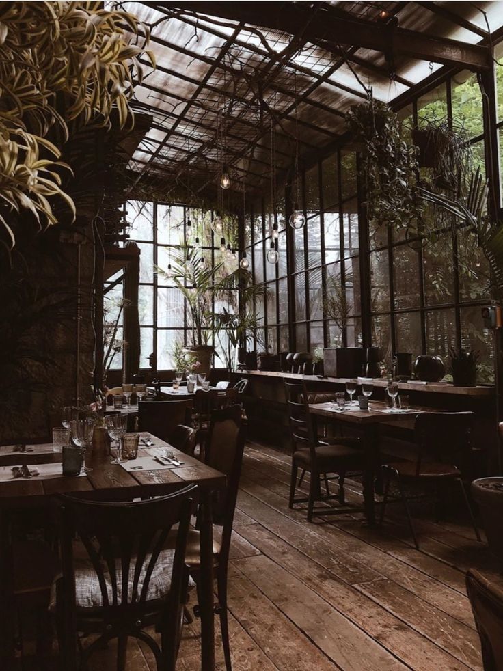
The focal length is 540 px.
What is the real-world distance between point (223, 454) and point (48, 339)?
1.36 m

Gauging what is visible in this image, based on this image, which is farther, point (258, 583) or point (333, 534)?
point (333, 534)

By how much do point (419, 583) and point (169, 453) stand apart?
1603mm

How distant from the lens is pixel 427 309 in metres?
5.27

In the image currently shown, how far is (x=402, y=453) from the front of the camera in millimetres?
5031

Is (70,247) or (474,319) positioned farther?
(474,319)

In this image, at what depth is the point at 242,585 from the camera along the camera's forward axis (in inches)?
117

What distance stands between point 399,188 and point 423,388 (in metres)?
1.69

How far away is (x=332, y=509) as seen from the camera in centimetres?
436

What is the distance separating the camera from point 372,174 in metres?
4.49

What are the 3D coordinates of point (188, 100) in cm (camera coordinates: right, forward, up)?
(-82, 691, 303)

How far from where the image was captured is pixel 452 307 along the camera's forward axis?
4969 millimetres

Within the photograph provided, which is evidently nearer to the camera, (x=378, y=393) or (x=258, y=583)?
(x=258, y=583)

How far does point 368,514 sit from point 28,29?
3.83 metres

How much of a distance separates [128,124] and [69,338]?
1972 mm

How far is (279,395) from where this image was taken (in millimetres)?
7910

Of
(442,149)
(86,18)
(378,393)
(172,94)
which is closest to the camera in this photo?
(86,18)

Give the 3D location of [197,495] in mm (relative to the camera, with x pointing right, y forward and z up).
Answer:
(-171, 1710, -510)

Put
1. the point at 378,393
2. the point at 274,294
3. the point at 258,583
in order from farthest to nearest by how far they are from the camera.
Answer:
the point at 274,294 → the point at 378,393 → the point at 258,583

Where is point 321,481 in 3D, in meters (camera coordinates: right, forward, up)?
(0.72, 5.50, -1.50)

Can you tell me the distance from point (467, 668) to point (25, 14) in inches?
100

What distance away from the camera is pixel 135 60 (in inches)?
36.5

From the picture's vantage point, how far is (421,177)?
5.19m
